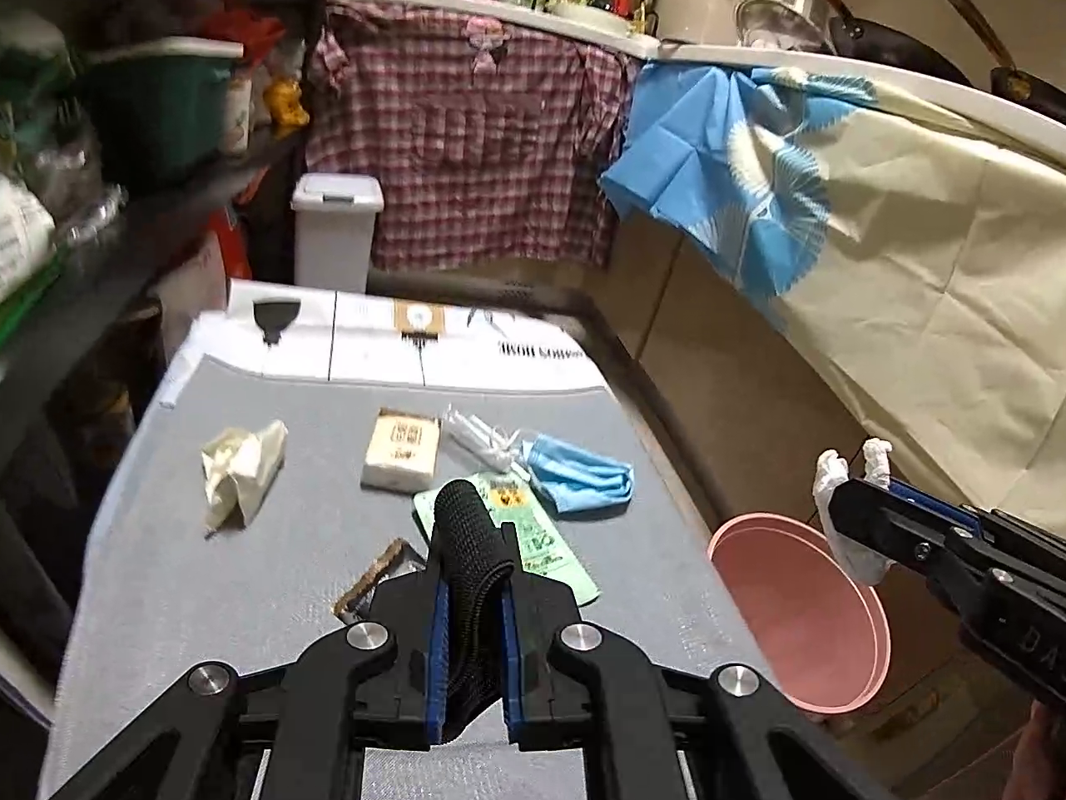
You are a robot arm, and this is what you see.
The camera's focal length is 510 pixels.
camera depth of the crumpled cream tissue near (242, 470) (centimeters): 31.9
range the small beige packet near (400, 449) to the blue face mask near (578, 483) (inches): 5.7
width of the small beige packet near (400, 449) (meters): 0.053
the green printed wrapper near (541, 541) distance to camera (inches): 14.6
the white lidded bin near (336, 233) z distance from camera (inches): 39.5
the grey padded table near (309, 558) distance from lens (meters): 0.319
